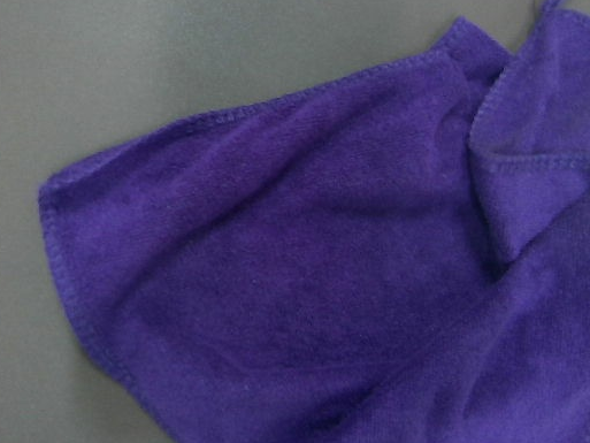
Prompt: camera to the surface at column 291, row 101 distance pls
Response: about 197 mm

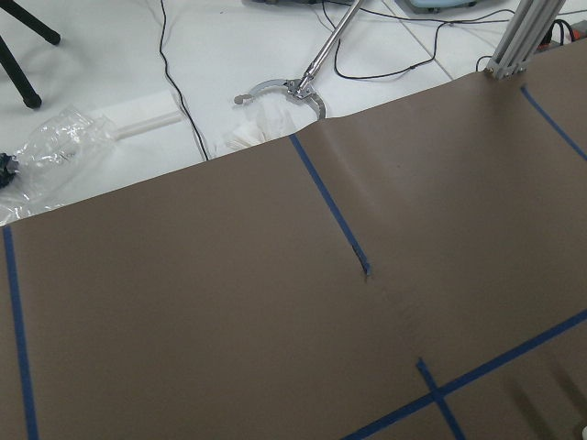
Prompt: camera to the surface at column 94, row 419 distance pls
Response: about 425 mm

